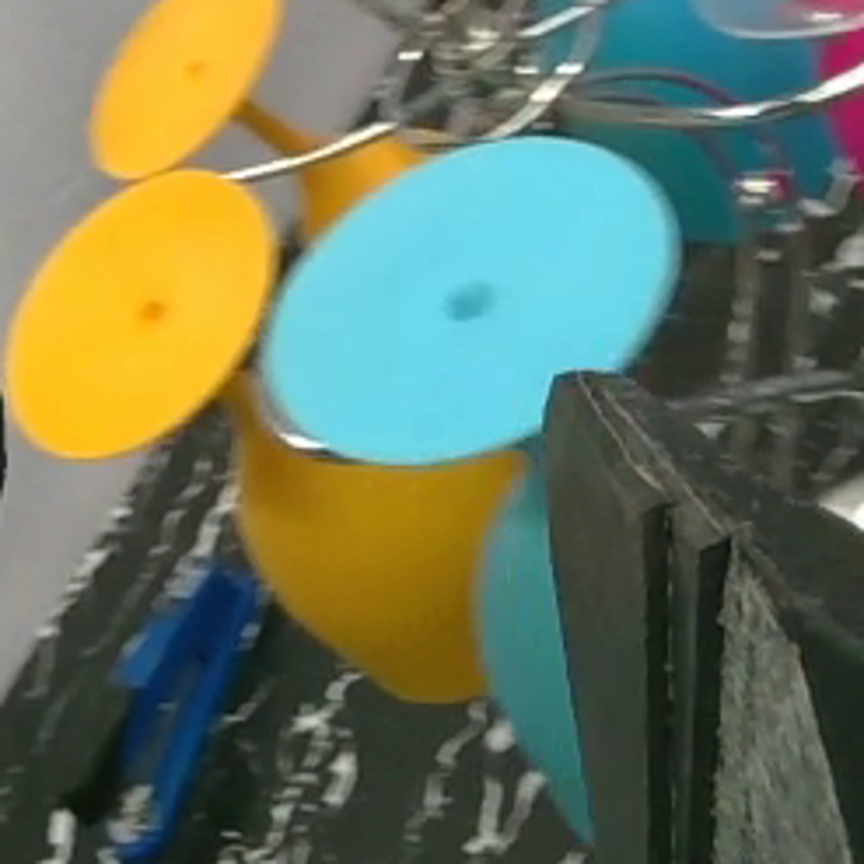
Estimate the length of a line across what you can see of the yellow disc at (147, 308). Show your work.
Actual size ≈ 7.5 cm
Edges: (25, 431), (255, 201)
Size in the image = √((255 − 25)² + (431 − 201)²) = 325 px
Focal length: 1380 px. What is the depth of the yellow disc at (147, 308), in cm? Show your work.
Distance = focal length × actual size ÷ size in the image = 1380 × 7.5 ÷ 325 = 31.8 cm
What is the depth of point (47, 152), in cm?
86.8
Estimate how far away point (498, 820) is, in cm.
57.0
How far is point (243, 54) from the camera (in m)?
0.378
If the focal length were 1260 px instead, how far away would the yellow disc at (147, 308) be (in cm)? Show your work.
Distance = focal length × actual size ÷ size in the image = 1260 × 7.5 ÷ 325 = 29.1 cm
